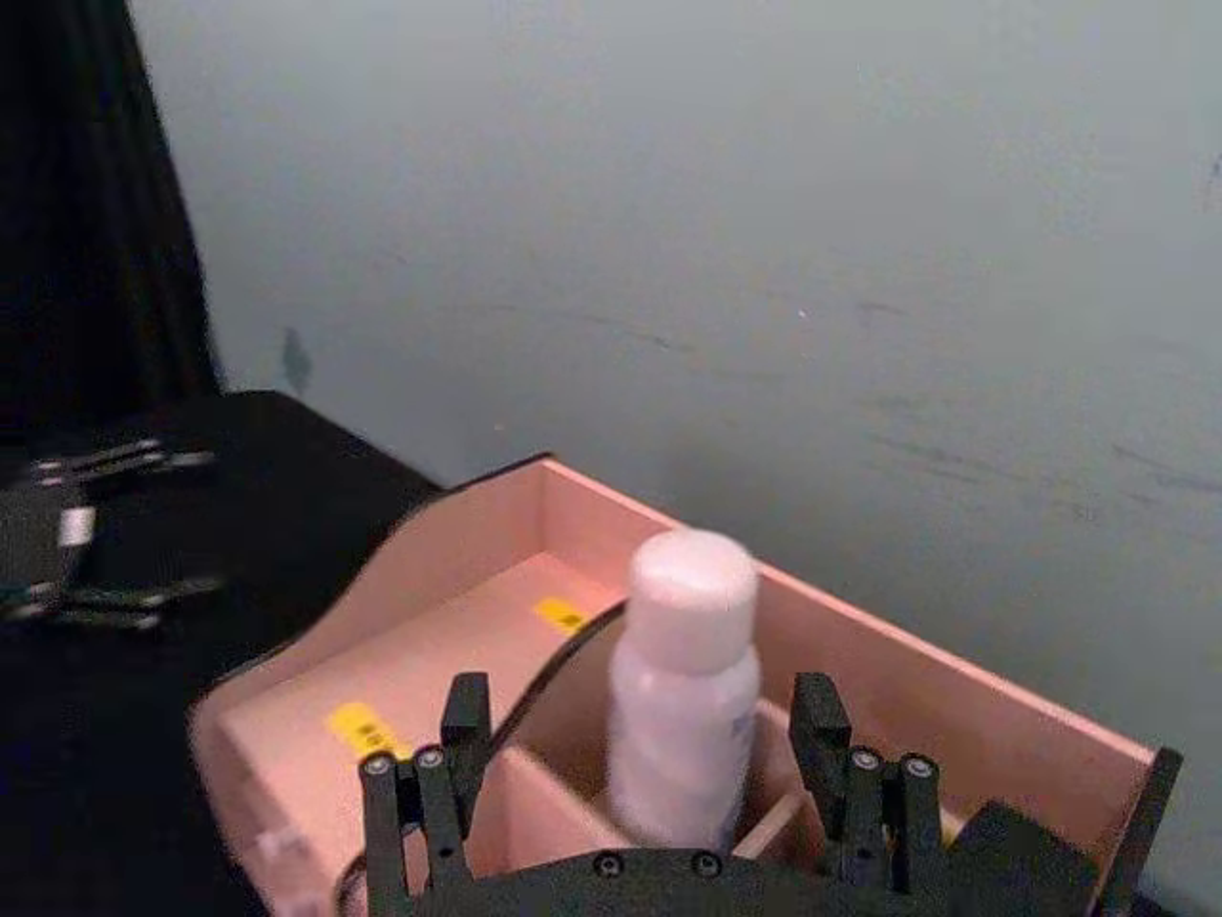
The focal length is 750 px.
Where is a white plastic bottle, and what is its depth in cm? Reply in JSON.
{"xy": [684, 663], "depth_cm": 20.3}
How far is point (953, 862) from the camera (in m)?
0.173
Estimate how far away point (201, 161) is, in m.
0.787
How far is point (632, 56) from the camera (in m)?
0.375
